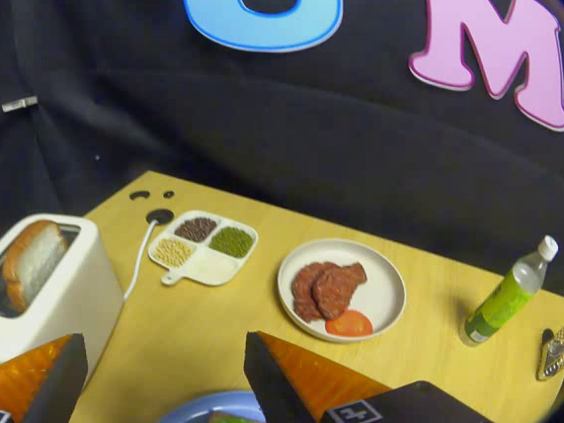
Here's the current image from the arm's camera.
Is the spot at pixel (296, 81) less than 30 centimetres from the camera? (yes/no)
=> No
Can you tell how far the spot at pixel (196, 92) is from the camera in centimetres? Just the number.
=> 61.4
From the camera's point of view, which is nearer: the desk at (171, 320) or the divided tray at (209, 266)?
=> desk
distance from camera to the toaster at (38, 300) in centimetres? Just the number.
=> 21.0
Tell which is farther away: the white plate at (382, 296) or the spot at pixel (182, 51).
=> spot at pixel (182, 51)
